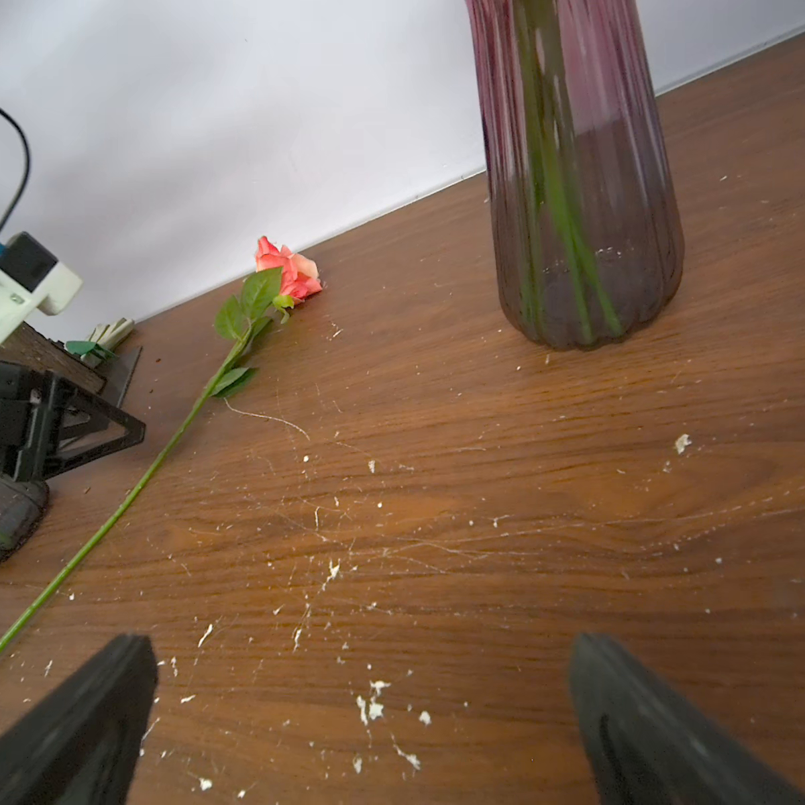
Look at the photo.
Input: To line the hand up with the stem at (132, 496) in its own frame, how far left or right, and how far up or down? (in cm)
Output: 19.9 centimetres to the left, then 16.9 centimetres down.
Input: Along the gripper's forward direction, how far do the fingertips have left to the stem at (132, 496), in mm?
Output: 274 millimetres.
